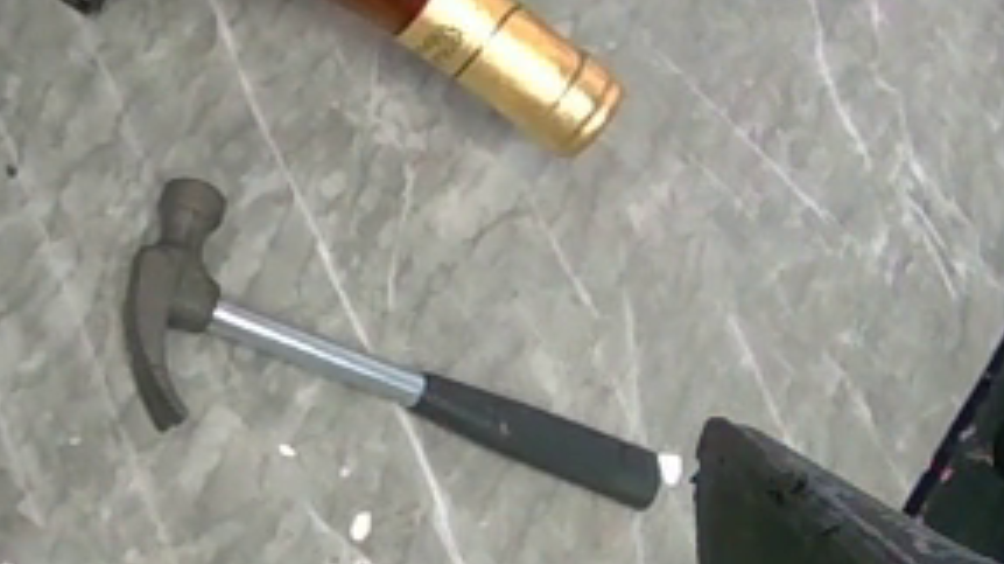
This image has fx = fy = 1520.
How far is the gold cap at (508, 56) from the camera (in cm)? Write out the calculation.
True size ≈ 6.0 cm
Edges: (432, 0), (604, 127)
Size in pixels = √((604 − 432)² + (127 − 0)²) = 214 px
Depth = focal length × true size / size in pixels = 1520 × 6.0 / 214 = 42.6 cm
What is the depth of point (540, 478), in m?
0.439
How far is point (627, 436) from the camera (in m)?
0.456
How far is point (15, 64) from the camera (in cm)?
41.1
